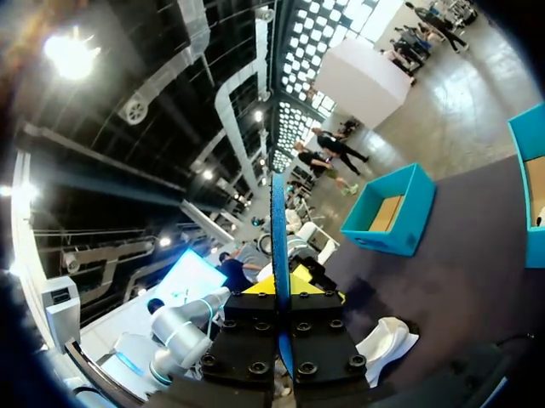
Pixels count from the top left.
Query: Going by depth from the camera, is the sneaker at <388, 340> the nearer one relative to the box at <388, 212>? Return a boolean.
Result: True
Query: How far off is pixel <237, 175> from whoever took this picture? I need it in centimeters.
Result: 757.9
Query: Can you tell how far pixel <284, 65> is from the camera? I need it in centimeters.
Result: 540.2
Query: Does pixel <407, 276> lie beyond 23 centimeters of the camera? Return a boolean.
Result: True
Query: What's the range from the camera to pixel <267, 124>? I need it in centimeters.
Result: 750.3
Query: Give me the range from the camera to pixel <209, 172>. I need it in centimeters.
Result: 672.8
